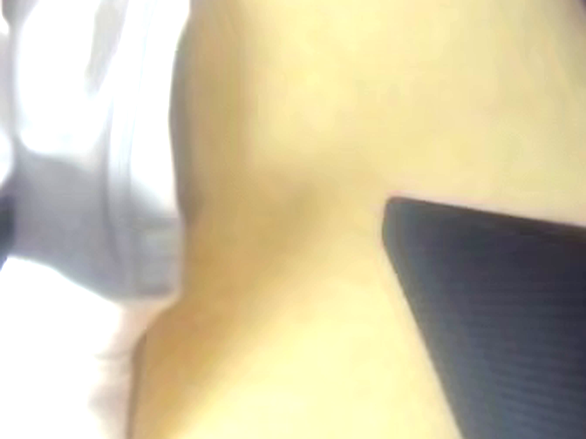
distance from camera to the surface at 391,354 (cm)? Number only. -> 20.2
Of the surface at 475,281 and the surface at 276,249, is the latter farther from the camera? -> yes
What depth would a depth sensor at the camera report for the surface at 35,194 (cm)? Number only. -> 19.4
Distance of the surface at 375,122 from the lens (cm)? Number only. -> 19.9
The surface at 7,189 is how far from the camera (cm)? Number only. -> 19.2
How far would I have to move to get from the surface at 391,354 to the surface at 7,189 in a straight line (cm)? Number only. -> 14.4
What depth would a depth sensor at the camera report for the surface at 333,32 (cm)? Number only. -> 19.8
